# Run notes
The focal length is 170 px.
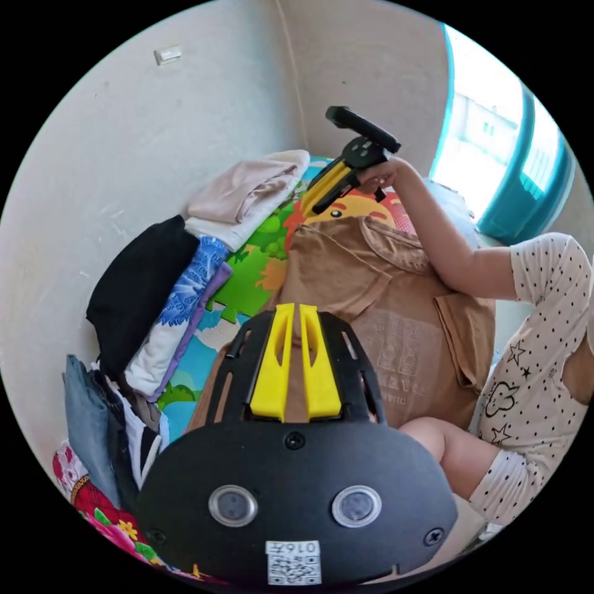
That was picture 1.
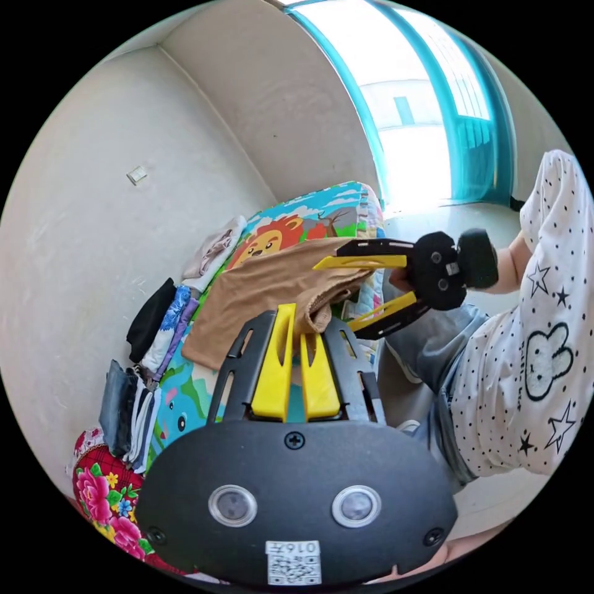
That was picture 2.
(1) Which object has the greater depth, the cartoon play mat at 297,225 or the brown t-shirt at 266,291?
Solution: the cartoon play mat
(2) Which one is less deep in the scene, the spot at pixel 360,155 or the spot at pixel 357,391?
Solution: the spot at pixel 357,391
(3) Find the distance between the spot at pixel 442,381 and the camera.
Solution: 34.3 cm
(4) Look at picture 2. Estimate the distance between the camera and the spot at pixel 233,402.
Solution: 6.1 cm
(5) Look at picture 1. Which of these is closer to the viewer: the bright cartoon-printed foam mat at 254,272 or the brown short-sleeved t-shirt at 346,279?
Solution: the brown short-sleeved t-shirt
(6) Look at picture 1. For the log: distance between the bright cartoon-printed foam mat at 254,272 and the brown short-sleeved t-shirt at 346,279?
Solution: 22.3 cm
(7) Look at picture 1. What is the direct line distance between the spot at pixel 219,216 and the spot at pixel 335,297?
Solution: 40.3 cm
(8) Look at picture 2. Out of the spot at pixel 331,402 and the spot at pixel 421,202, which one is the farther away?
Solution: the spot at pixel 421,202
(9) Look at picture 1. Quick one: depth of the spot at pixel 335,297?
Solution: 34.6 cm
